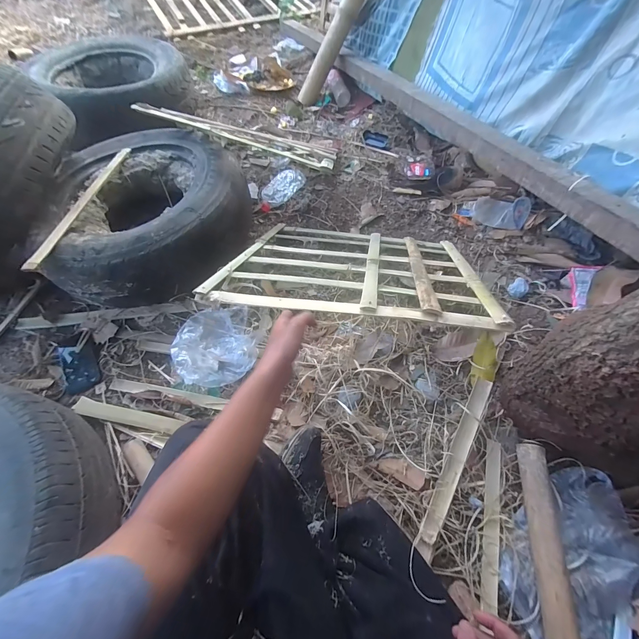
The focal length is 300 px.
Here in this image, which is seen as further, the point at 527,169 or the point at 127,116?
the point at 127,116

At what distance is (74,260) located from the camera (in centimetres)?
65.1

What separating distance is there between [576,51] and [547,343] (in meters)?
0.816

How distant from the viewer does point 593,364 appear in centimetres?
40.1

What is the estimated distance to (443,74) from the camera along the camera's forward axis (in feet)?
3.421

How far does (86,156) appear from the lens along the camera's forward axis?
88.0 cm

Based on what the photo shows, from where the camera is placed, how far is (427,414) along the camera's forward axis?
2.102 ft

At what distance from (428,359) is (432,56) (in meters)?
1.086

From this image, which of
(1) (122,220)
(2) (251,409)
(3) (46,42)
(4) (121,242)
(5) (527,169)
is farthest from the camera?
(3) (46,42)

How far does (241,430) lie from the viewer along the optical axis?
0.365m

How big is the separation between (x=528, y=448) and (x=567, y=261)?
51.0 centimetres

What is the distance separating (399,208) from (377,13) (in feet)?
2.819

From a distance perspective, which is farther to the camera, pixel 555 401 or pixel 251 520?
pixel 555 401

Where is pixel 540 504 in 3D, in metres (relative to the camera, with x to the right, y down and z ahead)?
(0.370, 0.310, 0.507)

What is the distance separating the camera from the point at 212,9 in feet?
5.725

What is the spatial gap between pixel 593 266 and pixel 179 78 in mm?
1548

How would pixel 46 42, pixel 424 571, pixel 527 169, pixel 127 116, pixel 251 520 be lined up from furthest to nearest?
pixel 46 42 → pixel 127 116 → pixel 527 169 → pixel 424 571 → pixel 251 520

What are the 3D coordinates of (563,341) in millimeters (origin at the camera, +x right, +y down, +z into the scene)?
(377, 35, 469)

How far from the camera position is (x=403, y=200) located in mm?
1018

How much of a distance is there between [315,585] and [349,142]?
1.334 metres

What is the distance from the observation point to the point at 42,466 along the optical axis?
1.470 feet

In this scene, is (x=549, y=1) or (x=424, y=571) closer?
(x=424, y=571)

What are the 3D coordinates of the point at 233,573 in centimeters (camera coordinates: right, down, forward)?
(-11.4, 33.7, 40.2)
